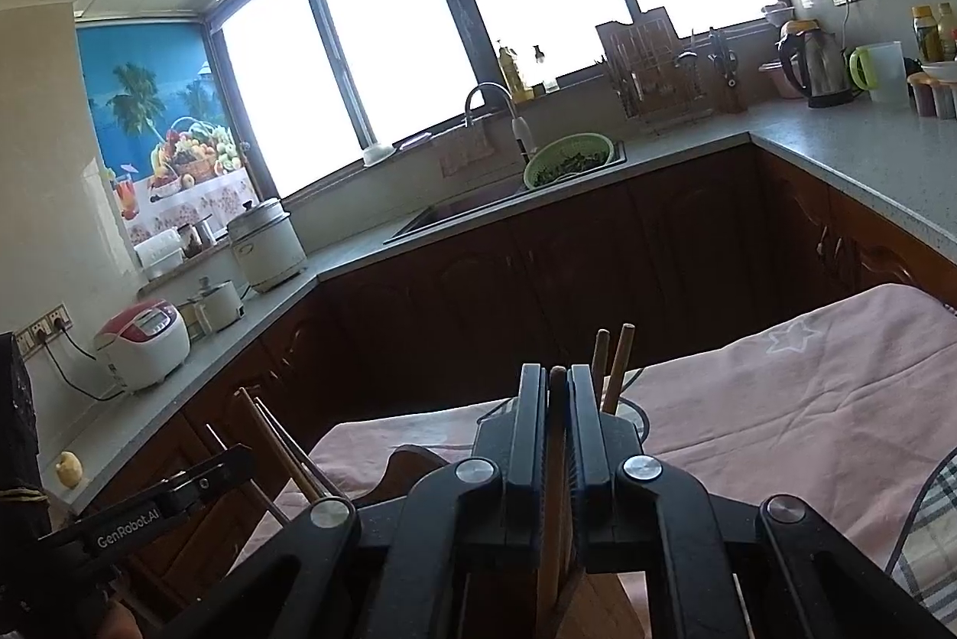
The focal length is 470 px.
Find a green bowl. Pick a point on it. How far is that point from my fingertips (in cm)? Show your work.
Where the fingertips would meet: pixel (553, 385), depth ≈ 12.9 cm
Green bowl: pixel (588, 143), depth ≈ 154.2 cm
Forward = object depth - fingertip depth = 154.2 - 12.9 = 141.3 cm
Right of the fingertips ≈ 12.9 cm
Down from the fingertips ≈ -40.9 cm
Distance = √(forward² + right² + down²) = √(141.3² + 12.9² + (-40.9)²) = 147.7 cm
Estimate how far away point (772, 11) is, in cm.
157.1
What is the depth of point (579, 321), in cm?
143.8
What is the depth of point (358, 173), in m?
1.904
